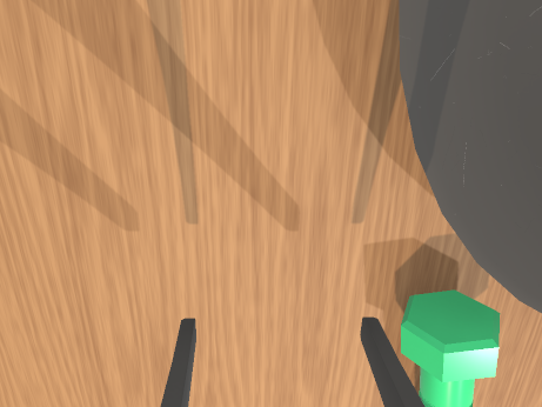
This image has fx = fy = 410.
Prompt: What's the camera depth reading for the bolt seen at [449, 347]? No need to be exact.
Response: 12 centimeters

Prompt: How far away does the point at [142, 353] sit from the point where this was shot? No need to be exact.
Response: 14 centimeters

Prompt: What is the direct line distance between the bolt seen at [449, 347] and the point at [255, 192]? No need to be exact.
Response: 7 centimeters

Prompt: Compute the depth of the point at [203, 322] in camera coordinates. No need to be exact.
Response: 14 centimeters

Prompt: Tell me the distance between the camera and the point at [255, 192]. No need to be exact.
Response: 12 centimeters

Prompt: If you measured straight from the point at [142, 353] to the point at [86, 146] with a ruler, what would you get? No need to be exact.
Response: 8 centimeters

Prompt: How far is the point at [189, 251] from where the picture was taken? No need to be exact.
Response: 13 centimeters

Prompt: Camera-to-point at [181, 113] range? No need to be exact.
Response: 11 centimeters

